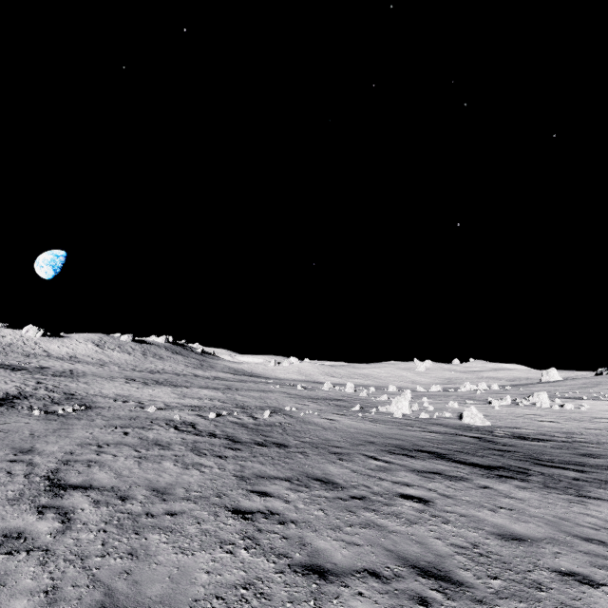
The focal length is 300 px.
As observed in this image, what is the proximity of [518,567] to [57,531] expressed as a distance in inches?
298

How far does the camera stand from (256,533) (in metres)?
5.39

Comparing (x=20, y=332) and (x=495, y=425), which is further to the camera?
(x=20, y=332)

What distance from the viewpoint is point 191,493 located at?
22.6 feet

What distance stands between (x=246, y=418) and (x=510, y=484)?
1281 centimetres

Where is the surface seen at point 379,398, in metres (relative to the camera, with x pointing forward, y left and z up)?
(37.00, -9.19, -11.50)

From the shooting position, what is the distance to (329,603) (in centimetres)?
385

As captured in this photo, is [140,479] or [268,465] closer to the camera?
[140,479]

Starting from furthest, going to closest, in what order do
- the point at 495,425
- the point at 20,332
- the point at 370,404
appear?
the point at 20,332 → the point at 370,404 → the point at 495,425

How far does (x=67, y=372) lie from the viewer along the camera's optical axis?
36.2 m

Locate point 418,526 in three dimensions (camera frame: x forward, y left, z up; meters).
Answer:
(6.07, -2.28, -4.45)

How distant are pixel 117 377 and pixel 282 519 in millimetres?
37639

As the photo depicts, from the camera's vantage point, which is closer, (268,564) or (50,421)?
(268,564)

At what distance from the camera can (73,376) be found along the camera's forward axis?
3291cm

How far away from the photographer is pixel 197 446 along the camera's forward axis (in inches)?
432

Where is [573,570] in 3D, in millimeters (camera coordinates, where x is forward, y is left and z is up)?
(4961, -4395, -4349)

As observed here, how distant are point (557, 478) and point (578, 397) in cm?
3513

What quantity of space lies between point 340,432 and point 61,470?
11.3 m

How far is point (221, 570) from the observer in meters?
4.34

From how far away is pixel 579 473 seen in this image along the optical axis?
36.1 feet

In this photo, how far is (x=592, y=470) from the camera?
11562mm

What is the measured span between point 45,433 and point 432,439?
17022mm

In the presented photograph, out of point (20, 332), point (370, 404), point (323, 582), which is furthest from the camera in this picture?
point (20, 332)
